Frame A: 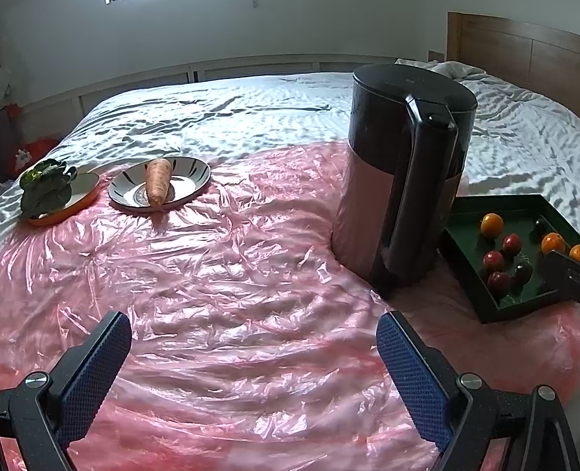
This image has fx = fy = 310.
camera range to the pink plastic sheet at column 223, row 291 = 328mm
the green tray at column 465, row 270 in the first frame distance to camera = 342mm
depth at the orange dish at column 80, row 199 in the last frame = 457mm
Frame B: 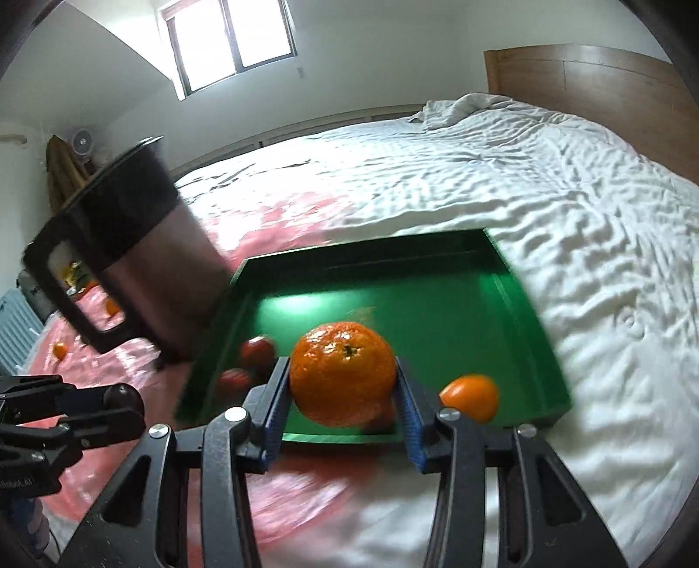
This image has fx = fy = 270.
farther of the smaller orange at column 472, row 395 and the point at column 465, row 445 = The smaller orange at column 472, row 395
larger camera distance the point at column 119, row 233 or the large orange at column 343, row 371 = The point at column 119, row 233
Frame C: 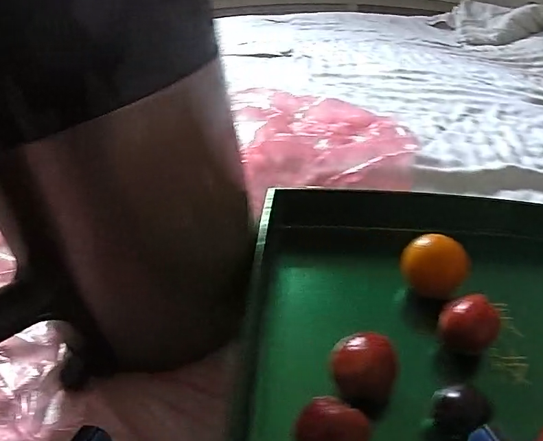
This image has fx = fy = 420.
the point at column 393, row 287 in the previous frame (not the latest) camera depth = 280mm
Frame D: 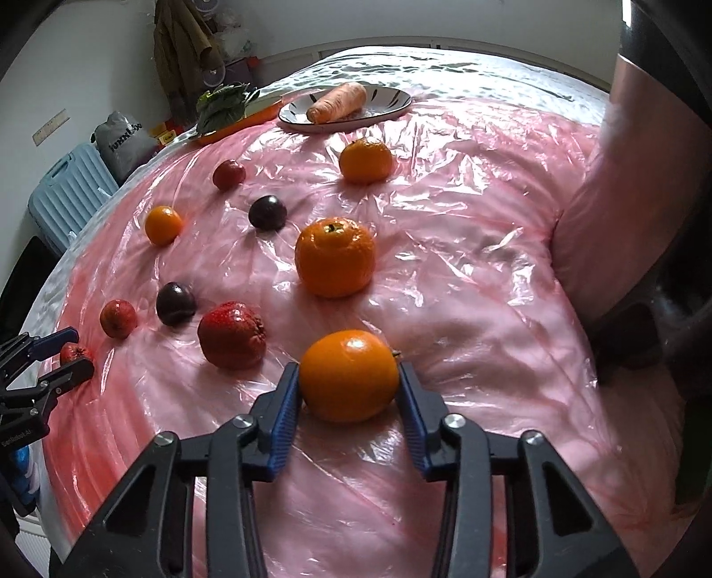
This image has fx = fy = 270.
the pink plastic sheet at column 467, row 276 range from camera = 137mm
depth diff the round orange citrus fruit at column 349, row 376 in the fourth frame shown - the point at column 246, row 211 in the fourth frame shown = -112mm
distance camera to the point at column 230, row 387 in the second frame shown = 196mm
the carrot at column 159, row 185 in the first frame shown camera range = 460mm
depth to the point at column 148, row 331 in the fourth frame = 154mm
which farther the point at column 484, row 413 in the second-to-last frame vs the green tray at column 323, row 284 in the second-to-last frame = The green tray at column 323, row 284 in the second-to-last frame
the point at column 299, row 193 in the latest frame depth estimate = 206mm
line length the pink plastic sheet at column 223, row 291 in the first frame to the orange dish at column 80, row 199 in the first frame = 342mm
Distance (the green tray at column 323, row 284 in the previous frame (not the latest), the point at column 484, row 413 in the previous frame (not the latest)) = 127mm
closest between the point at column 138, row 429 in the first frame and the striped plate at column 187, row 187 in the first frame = The point at column 138, row 429 in the first frame
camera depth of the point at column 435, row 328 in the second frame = 229mm
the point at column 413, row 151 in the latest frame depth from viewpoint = 212mm
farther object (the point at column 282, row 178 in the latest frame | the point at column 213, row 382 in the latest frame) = The point at column 282, row 178 in the latest frame
